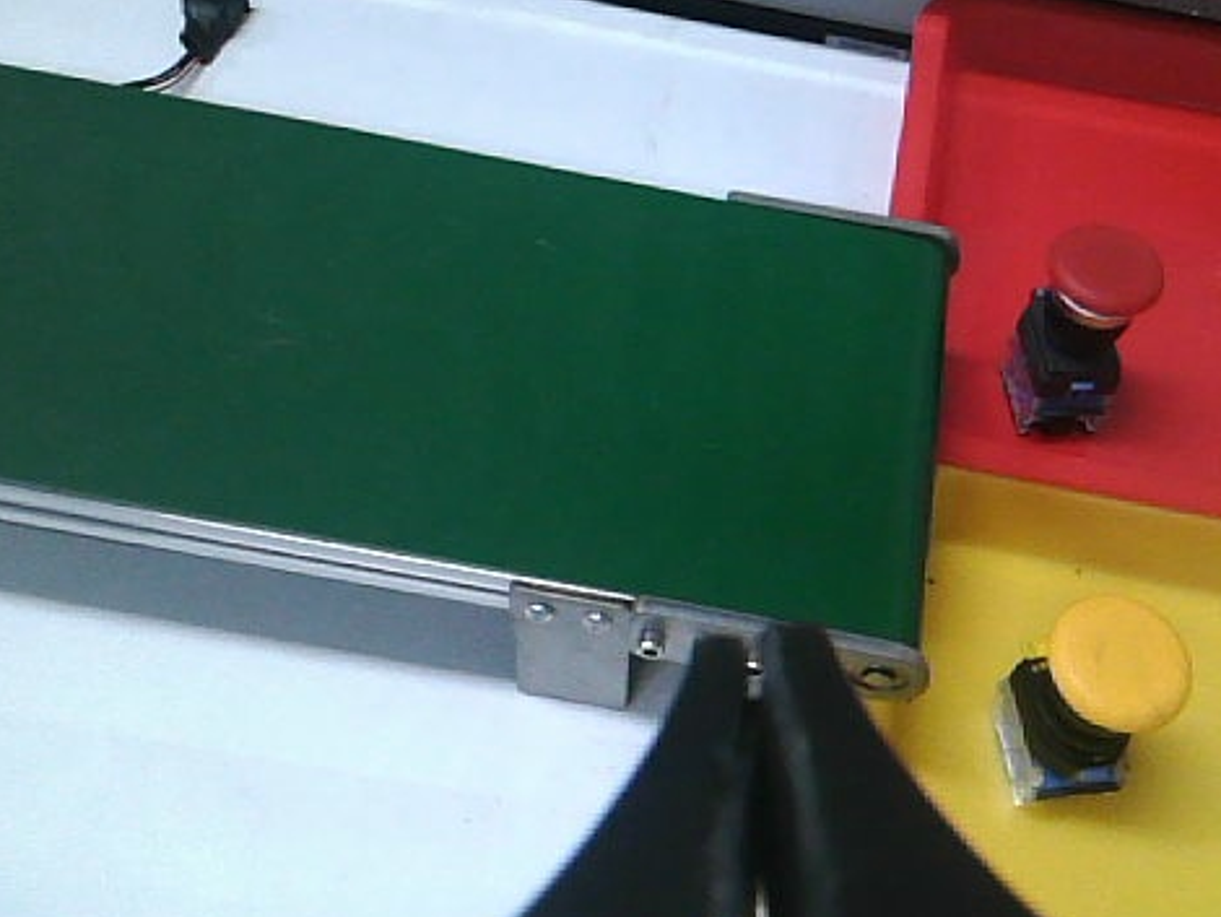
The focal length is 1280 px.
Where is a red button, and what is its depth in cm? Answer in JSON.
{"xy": [1107, 268], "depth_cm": 41.1}
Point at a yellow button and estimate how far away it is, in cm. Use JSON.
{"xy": [1118, 658], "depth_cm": 33.7}
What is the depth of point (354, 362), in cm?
37.3
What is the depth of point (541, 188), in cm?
41.9
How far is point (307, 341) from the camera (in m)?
0.376
